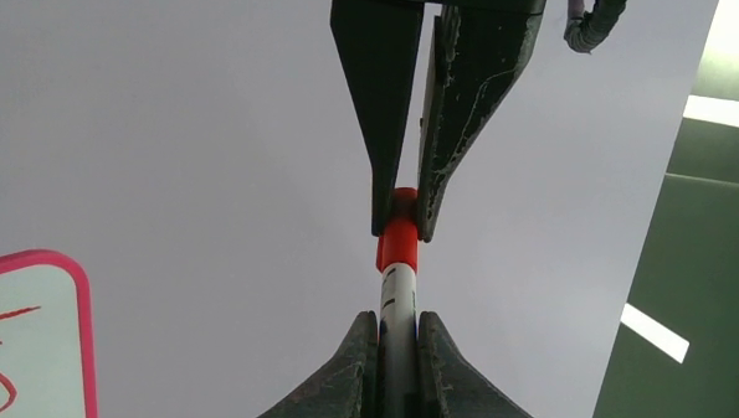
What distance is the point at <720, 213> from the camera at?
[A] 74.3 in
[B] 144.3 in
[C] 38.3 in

[C] 38.3 in

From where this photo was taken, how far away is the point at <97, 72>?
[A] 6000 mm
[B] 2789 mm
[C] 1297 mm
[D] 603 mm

[D] 603 mm

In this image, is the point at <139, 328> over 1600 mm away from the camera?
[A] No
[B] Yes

[A] No

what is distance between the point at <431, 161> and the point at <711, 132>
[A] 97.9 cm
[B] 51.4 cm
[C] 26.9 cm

[A] 97.9 cm

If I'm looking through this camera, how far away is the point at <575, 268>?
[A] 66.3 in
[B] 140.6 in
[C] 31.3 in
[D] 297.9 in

[C] 31.3 in

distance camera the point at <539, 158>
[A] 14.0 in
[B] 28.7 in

[B] 28.7 in

